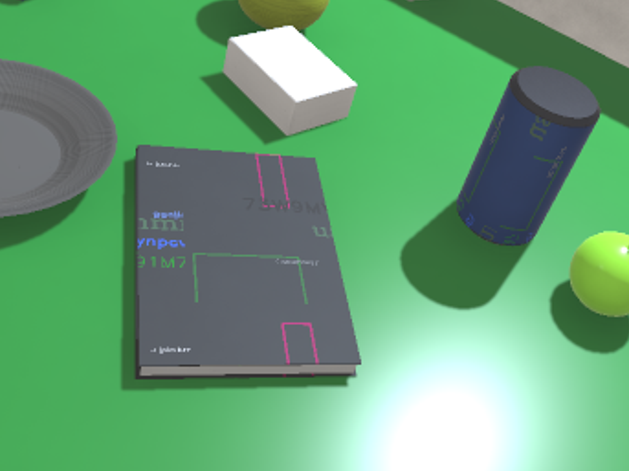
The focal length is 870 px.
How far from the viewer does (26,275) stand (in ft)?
1.72

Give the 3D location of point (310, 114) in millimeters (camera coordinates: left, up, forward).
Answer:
(2, 94, 670)

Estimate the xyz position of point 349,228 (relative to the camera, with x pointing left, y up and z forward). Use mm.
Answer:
(-25, 5, 612)

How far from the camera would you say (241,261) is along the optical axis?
1.805 ft

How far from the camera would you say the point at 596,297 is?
1.896 ft

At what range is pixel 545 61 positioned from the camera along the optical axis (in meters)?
0.85

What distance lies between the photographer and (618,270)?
568 millimetres

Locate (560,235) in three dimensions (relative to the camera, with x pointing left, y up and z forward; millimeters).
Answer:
(-191, 0, 658)

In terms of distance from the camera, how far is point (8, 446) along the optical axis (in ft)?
1.47

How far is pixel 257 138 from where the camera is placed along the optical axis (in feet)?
2.17

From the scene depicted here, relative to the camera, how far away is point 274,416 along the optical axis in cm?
49.1

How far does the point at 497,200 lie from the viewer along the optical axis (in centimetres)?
60.5
